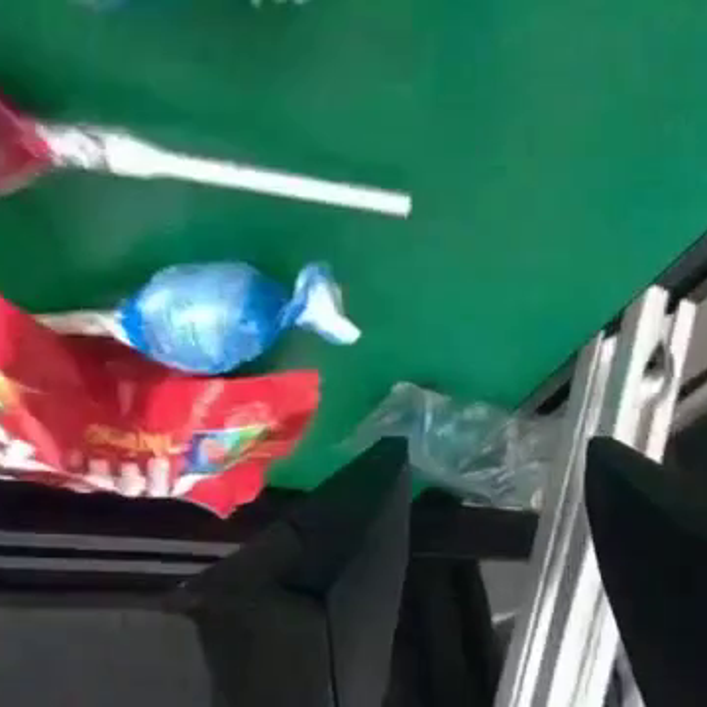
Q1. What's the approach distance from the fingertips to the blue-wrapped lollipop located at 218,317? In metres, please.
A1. 0.007 m.

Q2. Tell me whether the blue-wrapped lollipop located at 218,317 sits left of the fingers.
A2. Yes.

